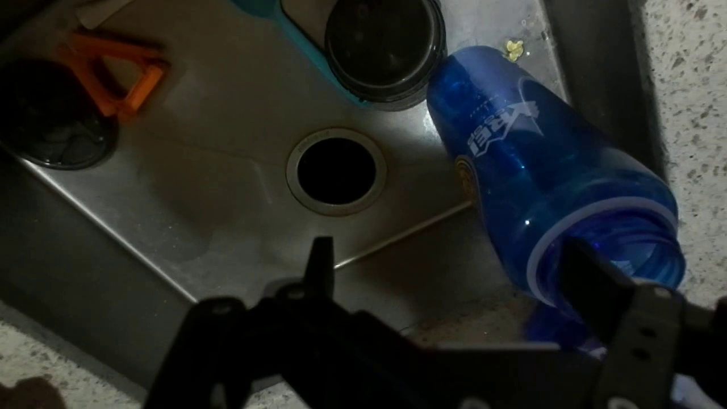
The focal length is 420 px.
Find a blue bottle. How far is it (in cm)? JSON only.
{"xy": [556, 186], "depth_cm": 20.7}
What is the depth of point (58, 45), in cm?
37.9
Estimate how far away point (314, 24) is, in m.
0.388
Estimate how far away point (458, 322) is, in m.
0.397
